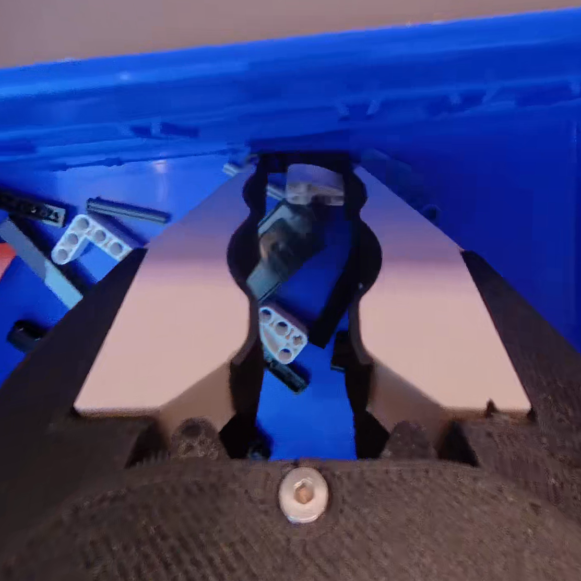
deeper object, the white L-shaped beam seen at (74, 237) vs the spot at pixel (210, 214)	the white L-shaped beam seen at (74, 237)
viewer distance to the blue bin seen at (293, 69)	5.9 centimetres
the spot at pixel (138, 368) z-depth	7.4 centimetres
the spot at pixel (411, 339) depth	7.7 centimetres
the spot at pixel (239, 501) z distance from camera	5.6 centimetres
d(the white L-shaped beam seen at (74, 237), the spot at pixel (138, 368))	12.1 centimetres
